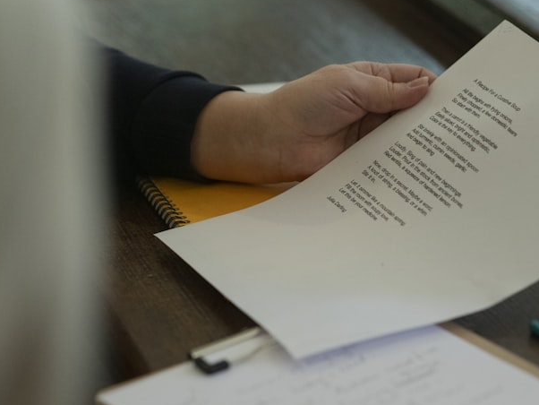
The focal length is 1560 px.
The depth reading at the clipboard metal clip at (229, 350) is 0.991 m.
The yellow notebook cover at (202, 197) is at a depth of 1.182 m.
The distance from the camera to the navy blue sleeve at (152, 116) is 1.208 m.
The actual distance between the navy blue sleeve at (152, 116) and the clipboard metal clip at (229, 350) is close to 0.279 m.
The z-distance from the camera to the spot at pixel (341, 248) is 1.085 m.
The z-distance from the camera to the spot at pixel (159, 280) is 1.081 m.
